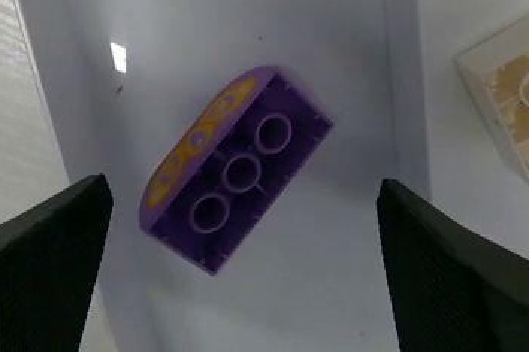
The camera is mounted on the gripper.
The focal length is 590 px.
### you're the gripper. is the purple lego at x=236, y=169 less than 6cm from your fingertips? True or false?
True.

